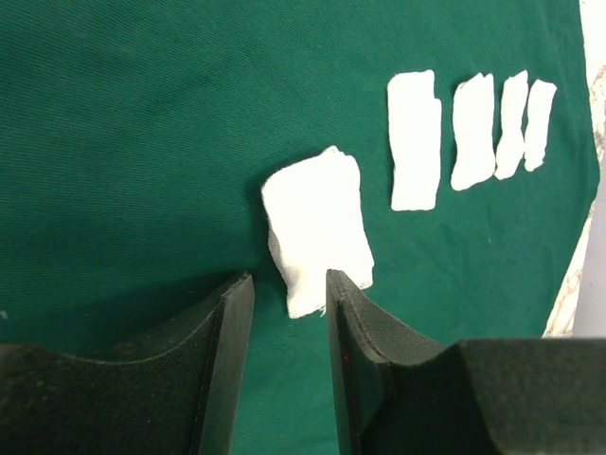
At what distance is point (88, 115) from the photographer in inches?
3.86

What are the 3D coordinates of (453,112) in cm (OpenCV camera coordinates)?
(9.0, -7.4, 22.6)

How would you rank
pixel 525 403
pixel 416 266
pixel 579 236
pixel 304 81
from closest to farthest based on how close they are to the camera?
pixel 525 403, pixel 304 81, pixel 416 266, pixel 579 236

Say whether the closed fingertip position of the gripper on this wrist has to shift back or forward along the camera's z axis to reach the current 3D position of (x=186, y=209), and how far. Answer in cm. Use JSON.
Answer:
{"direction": "back", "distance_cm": 2.5}

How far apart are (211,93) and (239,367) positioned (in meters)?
0.090

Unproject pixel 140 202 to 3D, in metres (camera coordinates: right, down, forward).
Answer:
(-0.051, -0.009, 0.114)

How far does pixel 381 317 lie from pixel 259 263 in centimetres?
6.9

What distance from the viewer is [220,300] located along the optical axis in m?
0.107

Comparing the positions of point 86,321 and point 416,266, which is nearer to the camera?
point 86,321

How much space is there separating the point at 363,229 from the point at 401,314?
0.077 metres

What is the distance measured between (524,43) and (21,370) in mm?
341

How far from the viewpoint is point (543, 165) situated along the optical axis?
1.174 ft

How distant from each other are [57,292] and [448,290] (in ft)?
0.806

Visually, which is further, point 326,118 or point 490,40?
point 490,40

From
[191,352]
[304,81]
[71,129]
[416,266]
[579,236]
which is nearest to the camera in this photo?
[191,352]

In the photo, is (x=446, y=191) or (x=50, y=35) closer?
(x=50, y=35)

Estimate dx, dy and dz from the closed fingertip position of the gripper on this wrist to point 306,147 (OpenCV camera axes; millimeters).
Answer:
(7, -54, 6)

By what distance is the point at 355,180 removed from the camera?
177 millimetres

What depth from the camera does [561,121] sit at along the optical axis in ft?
1.199

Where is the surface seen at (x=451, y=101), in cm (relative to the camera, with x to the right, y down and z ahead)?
(8.7, -7.9, 22.3)

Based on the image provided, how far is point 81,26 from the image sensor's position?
91mm

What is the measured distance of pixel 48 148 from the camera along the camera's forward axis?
9.4cm

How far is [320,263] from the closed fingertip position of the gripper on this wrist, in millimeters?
28

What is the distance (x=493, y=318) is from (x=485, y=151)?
0.584 feet

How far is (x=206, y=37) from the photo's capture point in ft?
0.379

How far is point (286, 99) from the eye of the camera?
0.143 meters

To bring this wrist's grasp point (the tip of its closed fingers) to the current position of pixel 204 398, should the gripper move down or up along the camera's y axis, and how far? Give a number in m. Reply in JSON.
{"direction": "down", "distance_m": 0.017}
